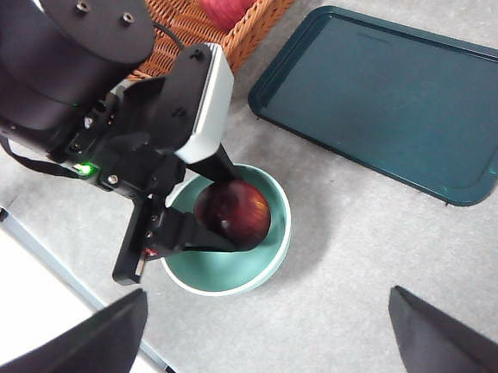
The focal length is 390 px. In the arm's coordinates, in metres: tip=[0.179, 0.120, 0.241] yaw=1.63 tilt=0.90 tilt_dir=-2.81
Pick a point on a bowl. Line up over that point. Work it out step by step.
Bowl: at (280, 238)
Going straight down, the gripper lands at: (355, 369)
Gap right in the picture ≈ -0.048 m
Gap up in the picture ≈ 0.100 m
Picture right, in the arm's axes = (cos(yaw), sin(yaw)) = (cos(1.63), sin(1.63)) = (-0.059, 0.998)
Picture up, in the arm's axes = (-sin(yaw), cos(yaw)) = (-0.998, -0.059)
Move = gap right × picture right + gap up × picture up = -0.048 × (-0.059, 0.998) + 0.100 × (-0.998, -0.059) = (-0.097, -0.054) m
New position = tip + move = (0.179, 0.120) + (-0.097, -0.054) = (0.082, 0.066) m
Length of the move = √((-0.097)² + (-0.054)²) = 0.111 m
Lined up before the move (within 0.02 m)? 0.111 ≥ 0.02, so no
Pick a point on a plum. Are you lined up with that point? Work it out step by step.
Plum: at (234, 211)
Going straight down, the gripper lands at: (355, 369)
Gap right in the picture ≈ -0.069 m
Gap up in the picture ≈ 0.102 m
Picture right, in the arm's axes = (cos(yaw), sin(yaw)) = (cos(1.63), sin(1.63)) = (-0.059, 0.998)
Picture up, in the arm's axes = (-sin(yaw), cos(yaw)) = (-0.998, -0.059)
Move = gap right × picture right + gap up × picture up = -0.069 × (-0.059, 0.998) + 0.102 × (-0.998, -0.059) = (-0.098, -0.075) m
New position = tip + move = (0.179, 0.120) + (-0.098, -0.075) = (0.081, 0.045) m
Length of the move = √((-0.098)² + (-0.075)²) = 0.123 m
Lined up (within 0.02 m)? 0.123 ≥ 0.02, so no
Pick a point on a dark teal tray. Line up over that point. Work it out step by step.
Dark teal tray: at (399, 95)
Going straight down, the gripper lands at: (355, 369)
Gap right in the picture ≈ 0.070 m
Gap up in the picture ≈ 0.252 m
Picture right, in the arm's axes = (cos(yaw), sin(yaw)) = (cos(1.63), sin(1.63)) = (-0.059, 0.998)
Picture up, in the arm's axes = (-sin(yaw), cos(yaw)) = (-0.998, -0.059)
Move = gap right × picture right + gap up × picture up = 0.070 × (-0.059, 0.998) + 0.252 × (-0.998, -0.059) = (-0.256, 0.055) m
New position = tip + move = (0.179, 0.120) + (-0.256, 0.055) = (-0.077, 0.175) m
Length of the move = √((-0.256)² + 0.055²) = 0.262 m
Lined up before the move (within 0.02 m)? 0.262 ≥ 0.02, so no
